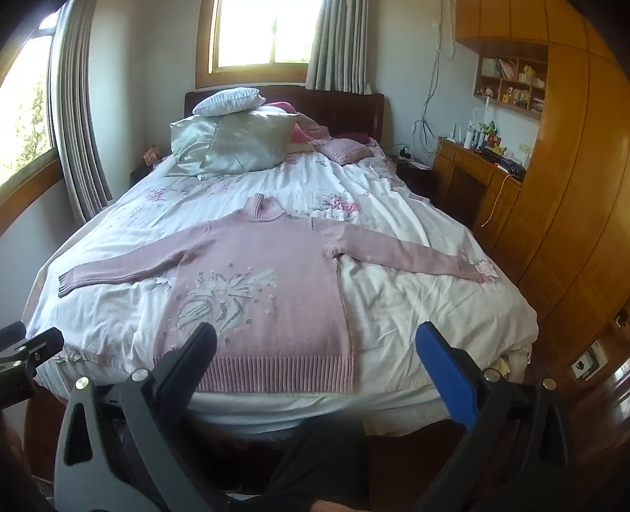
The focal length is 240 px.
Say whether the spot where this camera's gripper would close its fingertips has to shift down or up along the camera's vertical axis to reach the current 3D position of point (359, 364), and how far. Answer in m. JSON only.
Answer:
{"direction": "down", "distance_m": 0.187}

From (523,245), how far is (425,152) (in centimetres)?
149.6

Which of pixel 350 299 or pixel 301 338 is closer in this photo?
pixel 301 338

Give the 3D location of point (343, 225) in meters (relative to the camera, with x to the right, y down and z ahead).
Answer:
(0.090, -0.107, 0.784)

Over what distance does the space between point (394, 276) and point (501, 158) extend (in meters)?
2.04

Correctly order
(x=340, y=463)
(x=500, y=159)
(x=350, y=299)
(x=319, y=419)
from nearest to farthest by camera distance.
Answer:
(x=340, y=463) < (x=319, y=419) < (x=350, y=299) < (x=500, y=159)

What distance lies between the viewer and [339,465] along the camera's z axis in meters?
0.32

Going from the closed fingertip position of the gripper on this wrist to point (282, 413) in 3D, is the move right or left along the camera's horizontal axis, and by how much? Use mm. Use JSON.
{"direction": "left", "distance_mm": 72}

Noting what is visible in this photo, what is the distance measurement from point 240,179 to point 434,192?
206.5cm

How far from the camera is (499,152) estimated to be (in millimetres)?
1868

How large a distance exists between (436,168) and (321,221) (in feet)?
7.14

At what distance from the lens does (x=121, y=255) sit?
585 mm

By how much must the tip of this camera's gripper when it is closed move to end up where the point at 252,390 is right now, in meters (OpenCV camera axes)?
(-0.129, 0.232, 0.297)

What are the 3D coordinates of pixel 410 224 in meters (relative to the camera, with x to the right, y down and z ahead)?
(0.347, -0.124, 0.835)

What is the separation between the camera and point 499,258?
1.55 metres

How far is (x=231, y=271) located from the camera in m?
0.60

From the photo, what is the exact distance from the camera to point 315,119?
6.216ft

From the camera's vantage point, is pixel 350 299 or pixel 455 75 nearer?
pixel 350 299

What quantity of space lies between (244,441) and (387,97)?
8.716ft

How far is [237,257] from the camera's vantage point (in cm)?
64.5

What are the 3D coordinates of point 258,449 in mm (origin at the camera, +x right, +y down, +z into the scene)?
(-212, 705, 666)

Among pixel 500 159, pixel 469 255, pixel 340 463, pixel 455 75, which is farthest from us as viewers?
pixel 455 75

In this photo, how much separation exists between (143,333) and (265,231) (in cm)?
46.6

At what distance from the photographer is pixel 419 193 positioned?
2.18 metres

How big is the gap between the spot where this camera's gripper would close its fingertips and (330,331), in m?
0.38

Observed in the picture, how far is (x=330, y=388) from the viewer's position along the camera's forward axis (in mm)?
443

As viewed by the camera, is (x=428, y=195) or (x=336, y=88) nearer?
(x=336, y=88)
